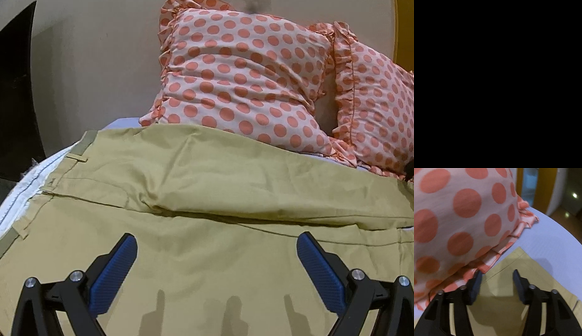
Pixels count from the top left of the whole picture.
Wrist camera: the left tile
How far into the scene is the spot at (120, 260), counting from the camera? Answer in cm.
8.3 cm.
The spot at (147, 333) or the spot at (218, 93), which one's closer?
The spot at (147, 333).
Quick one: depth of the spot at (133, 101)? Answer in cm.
56.7 cm.
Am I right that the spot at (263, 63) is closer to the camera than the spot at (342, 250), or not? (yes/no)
No.
